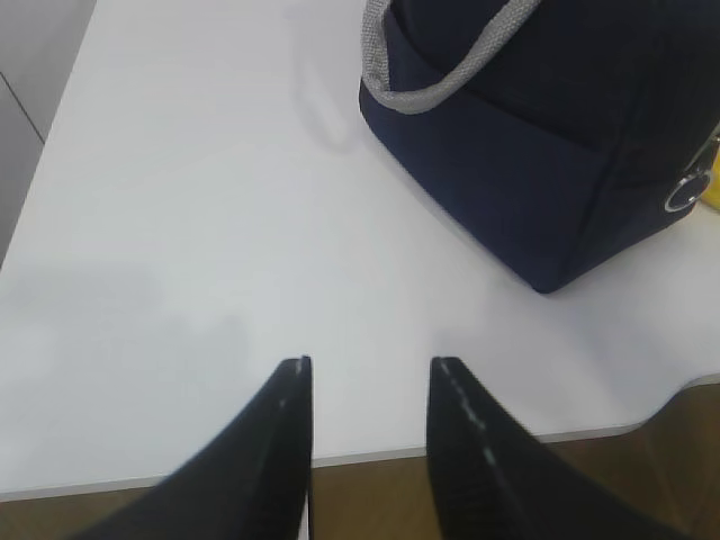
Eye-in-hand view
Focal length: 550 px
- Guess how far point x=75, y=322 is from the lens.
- 30.0 centimetres
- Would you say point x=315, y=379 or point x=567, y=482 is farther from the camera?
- point x=315, y=379
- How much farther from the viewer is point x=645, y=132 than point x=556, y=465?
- 15.7 centimetres
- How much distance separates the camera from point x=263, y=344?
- 29.7 centimetres
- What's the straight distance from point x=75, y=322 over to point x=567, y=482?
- 29.1 centimetres
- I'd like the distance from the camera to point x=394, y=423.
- 27.2 centimetres
